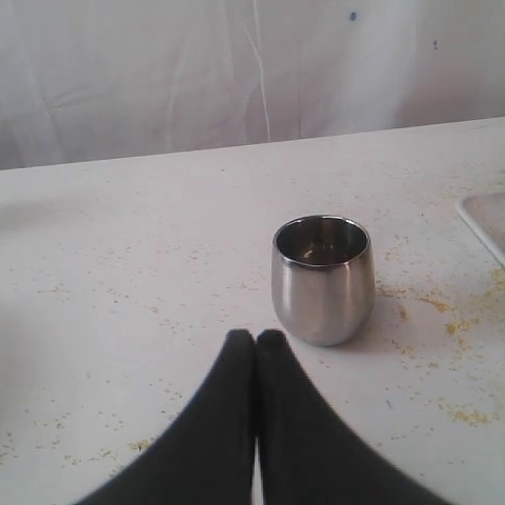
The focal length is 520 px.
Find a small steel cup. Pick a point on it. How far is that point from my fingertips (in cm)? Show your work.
Where the fingertips would meet: pixel (255, 367), depth ≈ 12.0 cm
Small steel cup: pixel (320, 247), depth ≈ 39.0 cm
Ahead = object depth - fingertip depth = 39.0 - 12.0 = 27.0 cm
Right of the fingertips ≈ 5.3 cm
Down from the fingertips ≈ -1.8 cm
Total distance = √(ahead² + right² + down²) = √(27.0² + 5.3² + (-1.8)²) = 27.6 cm
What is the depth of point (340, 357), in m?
0.360
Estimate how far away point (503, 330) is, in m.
0.372
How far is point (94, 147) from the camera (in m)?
0.805
